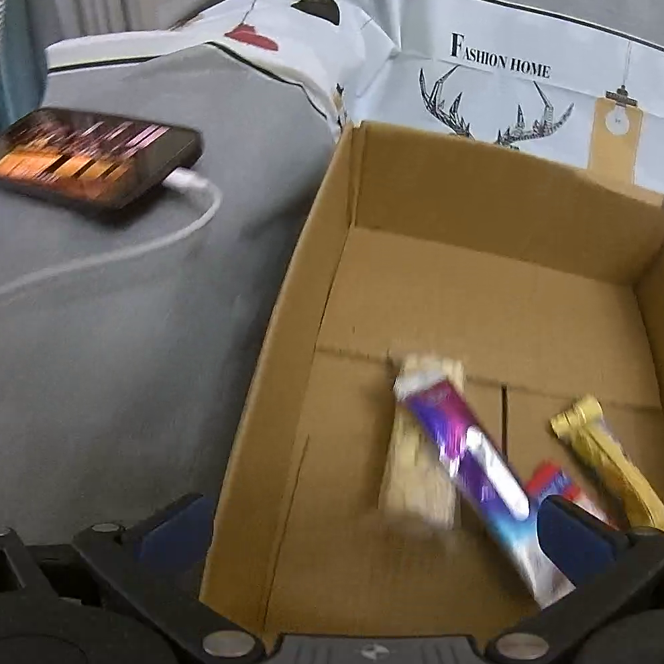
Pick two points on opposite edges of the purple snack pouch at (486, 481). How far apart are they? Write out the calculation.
Physical size ≈ 2.9 cm
Endpoints: (466, 496), (509, 467)
Size in pixels = sqrt((509 - 466)^2 + (496 - 467)^2) = 52 px
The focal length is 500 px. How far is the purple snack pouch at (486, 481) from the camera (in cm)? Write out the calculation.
Depth = focal length * physical size / size in pixels = 500 * 2.9 / 52 = 27.9 cm
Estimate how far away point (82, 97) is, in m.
0.270
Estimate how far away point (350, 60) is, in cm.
43.1
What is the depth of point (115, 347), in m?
0.195
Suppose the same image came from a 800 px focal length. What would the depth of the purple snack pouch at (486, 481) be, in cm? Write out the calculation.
Depth = focal length * physical size / size in pixels = 800 * 2.9 / 52 = 44.6 cm
